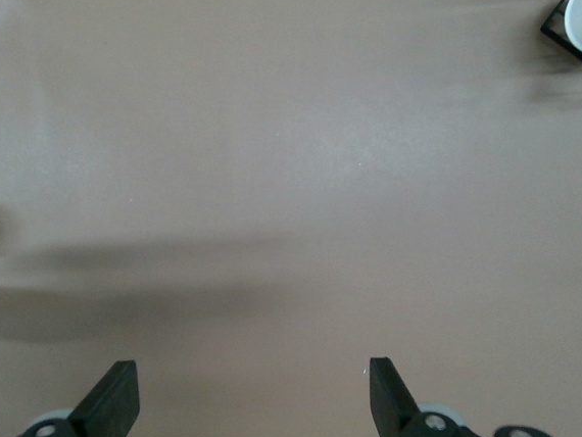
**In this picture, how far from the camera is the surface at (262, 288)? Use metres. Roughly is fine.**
0.60 m

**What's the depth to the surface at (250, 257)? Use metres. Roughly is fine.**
0.59 m

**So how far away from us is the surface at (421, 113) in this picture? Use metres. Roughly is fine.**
0.57 m

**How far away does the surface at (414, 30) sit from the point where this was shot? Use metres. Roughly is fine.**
0.56 m

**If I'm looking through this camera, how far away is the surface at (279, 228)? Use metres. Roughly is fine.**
0.59 m

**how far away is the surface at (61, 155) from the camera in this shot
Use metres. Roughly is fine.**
0.59 m

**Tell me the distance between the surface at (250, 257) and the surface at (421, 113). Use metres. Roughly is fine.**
0.32 m

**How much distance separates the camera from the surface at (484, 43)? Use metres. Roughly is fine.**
0.55 m

